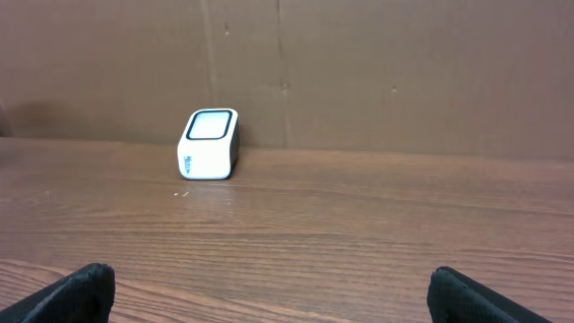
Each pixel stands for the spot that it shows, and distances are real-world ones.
| dist point (x=517, y=188) to point (x=559, y=243) | 125 mm |
| point (x=492, y=114) distance from lens | 556 mm |
| point (x=155, y=273) range from camera | 357 mm |
| point (x=438, y=73) depth value | 549 mm |
| point-to-point distance point (x=71, y=280)–point (x=492, y=114) | 628 mm |
